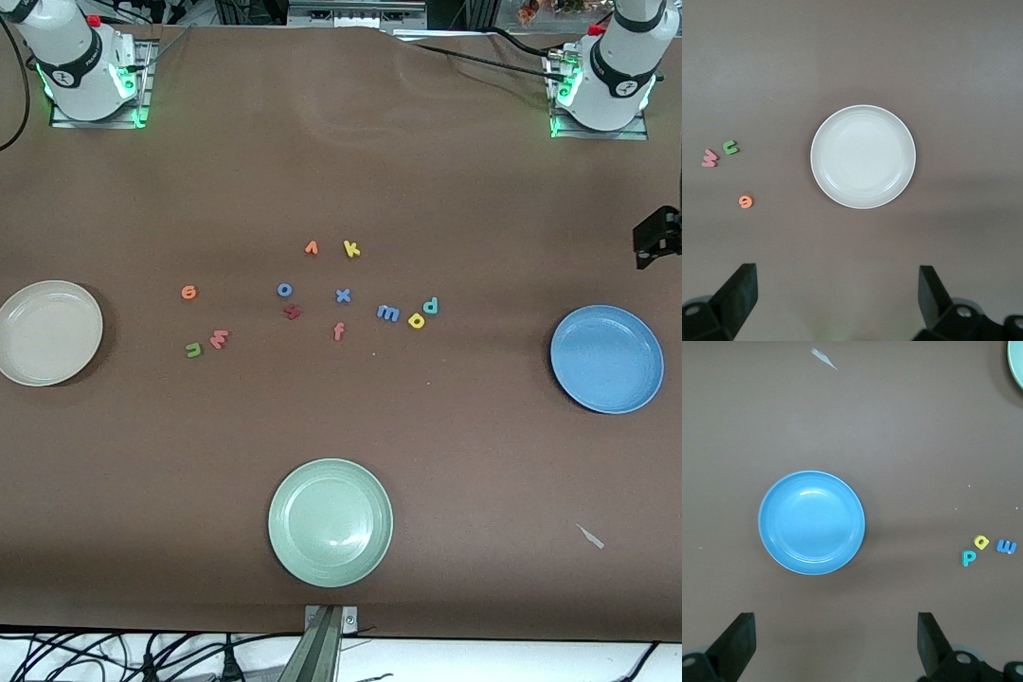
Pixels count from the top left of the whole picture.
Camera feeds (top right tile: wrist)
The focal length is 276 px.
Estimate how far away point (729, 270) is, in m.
0.591
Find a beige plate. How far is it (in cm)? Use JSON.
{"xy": [862, 157], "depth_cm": 53.8}
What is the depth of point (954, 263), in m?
0.586
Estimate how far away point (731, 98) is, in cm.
52.0
